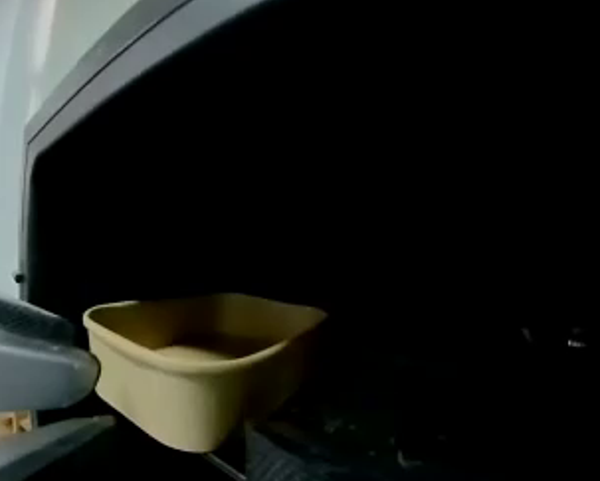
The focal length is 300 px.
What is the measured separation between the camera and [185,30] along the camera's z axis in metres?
0.07

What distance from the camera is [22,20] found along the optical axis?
36.70 inches

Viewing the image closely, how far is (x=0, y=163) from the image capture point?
908 mm

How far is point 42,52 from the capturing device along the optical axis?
3.570 feet

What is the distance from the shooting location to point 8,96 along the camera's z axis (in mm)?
920

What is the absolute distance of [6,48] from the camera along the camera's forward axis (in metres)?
0.90

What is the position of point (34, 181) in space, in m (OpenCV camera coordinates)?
(-0.148, -0.041, 0.127)

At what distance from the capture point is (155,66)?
0.07 meters

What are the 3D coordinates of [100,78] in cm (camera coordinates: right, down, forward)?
(-6.6, -6.3, 8.6)

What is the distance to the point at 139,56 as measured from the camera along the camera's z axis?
0.08 meters

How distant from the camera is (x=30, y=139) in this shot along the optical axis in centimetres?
13.0
